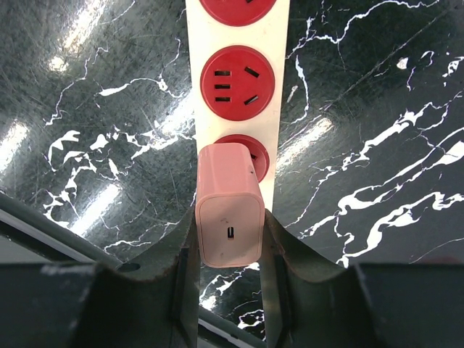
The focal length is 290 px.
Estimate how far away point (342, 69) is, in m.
0.164
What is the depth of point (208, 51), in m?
0.133
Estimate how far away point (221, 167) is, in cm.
12.5
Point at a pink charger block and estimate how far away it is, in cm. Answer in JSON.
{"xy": [229, 209], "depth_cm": 11.2}
